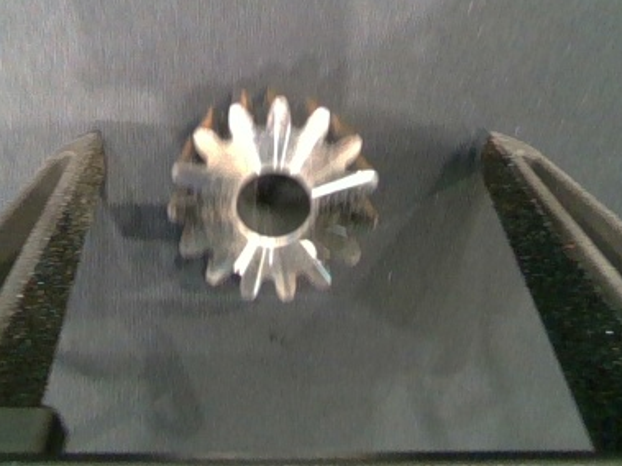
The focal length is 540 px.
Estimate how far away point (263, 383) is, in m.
0.148
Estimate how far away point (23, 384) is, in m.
0.078
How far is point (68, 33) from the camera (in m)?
0.121
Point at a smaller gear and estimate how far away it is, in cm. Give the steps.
Position in the image: (269, 205)
Edges: (175, 192), (368, 202)
Size in the image = sqrt((368 - 175)^2 + (202 - 192)^2) = 193 px
Real size ≈ 4.0 cm
Depth = focal length * real size / size in the image = 540 * 4.0 / 193 = 11.2 cm
